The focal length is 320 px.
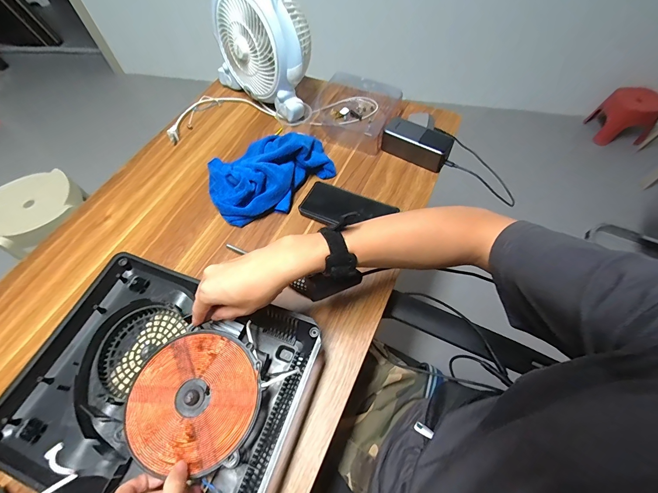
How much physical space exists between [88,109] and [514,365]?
107.25 inches

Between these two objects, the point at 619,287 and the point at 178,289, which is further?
the point at 178,289

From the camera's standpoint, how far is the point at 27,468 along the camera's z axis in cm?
36.2

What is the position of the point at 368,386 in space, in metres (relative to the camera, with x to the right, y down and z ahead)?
(0.070, 0.250, 0.571)

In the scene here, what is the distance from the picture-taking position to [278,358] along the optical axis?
43.7cm

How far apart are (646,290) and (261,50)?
2.274ft

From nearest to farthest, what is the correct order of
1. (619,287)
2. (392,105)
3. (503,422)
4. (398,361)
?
1. (619,287)
2. (503,422)
3. (398,361)
4. (392,105)

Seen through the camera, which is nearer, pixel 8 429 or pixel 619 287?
pixel 619 287

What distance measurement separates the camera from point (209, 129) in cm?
72.0

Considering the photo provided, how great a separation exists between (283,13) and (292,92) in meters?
0.138

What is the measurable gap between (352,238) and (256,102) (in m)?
0.561

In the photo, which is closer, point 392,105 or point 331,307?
point 331,307

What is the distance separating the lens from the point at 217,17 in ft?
2.199

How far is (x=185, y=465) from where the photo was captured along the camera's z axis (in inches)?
13.50

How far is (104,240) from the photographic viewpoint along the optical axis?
1.878 feet

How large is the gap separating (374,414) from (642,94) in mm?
1913

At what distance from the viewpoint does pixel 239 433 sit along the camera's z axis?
0.360 metres

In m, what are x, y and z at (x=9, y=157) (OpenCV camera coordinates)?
(-2.001, -0.555, 2.000)

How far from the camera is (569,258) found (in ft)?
0.982

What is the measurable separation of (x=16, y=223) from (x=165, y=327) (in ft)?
2.936

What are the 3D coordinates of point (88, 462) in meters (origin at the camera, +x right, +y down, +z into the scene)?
(-0.285, 0.255, 0.377)

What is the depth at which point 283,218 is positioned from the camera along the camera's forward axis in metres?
0.578

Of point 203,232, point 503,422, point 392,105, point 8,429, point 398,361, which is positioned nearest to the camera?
point 503,422
